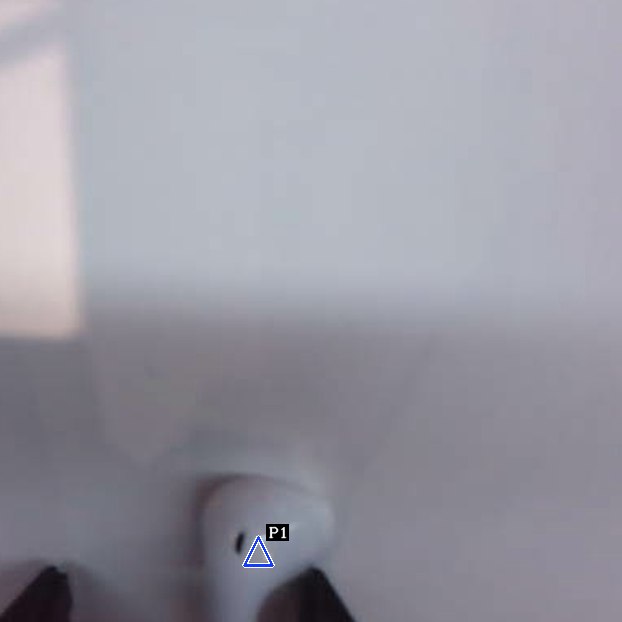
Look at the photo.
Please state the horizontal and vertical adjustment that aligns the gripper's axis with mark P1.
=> 0.9 cm right, then 1.0 cm up
